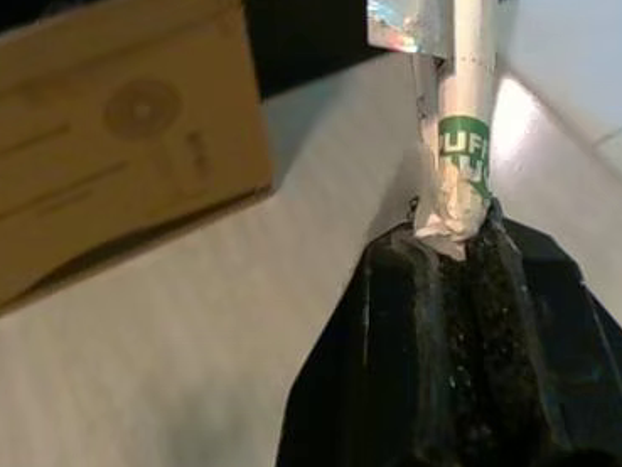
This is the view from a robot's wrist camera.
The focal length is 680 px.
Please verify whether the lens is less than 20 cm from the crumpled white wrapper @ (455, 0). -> yes
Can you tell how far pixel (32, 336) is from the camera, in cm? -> Looks like 88 cm.
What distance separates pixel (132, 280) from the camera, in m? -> Around 0.91 m.
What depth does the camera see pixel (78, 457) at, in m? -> Around 0.80 m.
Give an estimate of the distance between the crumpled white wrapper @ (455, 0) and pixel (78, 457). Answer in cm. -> I get 81 cm.
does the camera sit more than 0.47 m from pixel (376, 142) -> yes
